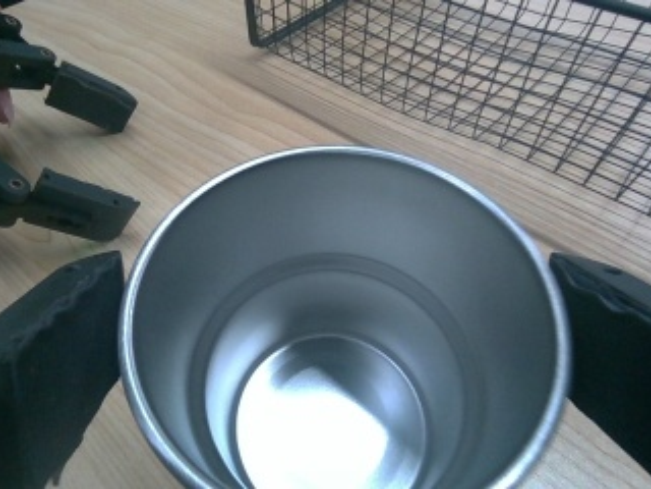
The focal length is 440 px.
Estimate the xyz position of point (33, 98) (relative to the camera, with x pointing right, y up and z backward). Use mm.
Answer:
(-182, 91, -261)

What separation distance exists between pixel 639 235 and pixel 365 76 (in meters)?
0.163

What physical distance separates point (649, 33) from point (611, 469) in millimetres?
279

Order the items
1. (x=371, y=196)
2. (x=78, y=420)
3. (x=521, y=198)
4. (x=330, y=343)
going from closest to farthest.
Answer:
(x=78, y=420) < (x=371, y=196) < (x=330, y=343) < (x=521, y=198)

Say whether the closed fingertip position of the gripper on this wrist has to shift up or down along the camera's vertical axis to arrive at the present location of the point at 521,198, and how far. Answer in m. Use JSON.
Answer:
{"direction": "up", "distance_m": 0.027}

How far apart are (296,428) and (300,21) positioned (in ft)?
0.899

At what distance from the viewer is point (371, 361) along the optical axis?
119 millimetres

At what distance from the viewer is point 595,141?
0.228 metres

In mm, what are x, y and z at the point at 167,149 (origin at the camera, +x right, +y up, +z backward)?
(-84, 51, -230)

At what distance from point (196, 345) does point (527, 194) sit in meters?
0.170

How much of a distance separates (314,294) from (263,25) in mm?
256

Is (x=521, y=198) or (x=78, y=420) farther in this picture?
(x=521, y=198)

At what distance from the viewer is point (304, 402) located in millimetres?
112

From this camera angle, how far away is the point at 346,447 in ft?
0.344

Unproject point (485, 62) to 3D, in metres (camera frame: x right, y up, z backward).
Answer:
(0.096, 0.111, -0.276)

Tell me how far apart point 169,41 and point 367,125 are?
164 mm

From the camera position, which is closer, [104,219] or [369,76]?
[104,219]

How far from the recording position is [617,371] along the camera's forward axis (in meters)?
0.073

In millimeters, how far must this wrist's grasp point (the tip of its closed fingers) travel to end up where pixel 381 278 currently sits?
14

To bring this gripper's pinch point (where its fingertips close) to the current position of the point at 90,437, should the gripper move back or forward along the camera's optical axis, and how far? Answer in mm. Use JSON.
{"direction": "forward", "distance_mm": 29}

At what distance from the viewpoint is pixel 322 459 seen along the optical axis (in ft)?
0.339

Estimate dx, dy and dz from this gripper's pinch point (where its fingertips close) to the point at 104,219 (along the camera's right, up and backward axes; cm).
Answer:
(-9.2, 1.7, -6.4)

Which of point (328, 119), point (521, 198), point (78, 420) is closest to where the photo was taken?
point (78, 420)

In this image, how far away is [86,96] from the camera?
218mm

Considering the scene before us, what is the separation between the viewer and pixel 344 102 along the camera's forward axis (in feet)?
0.829

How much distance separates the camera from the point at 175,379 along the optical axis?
85 millimetres

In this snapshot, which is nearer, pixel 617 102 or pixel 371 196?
pixel 371 196
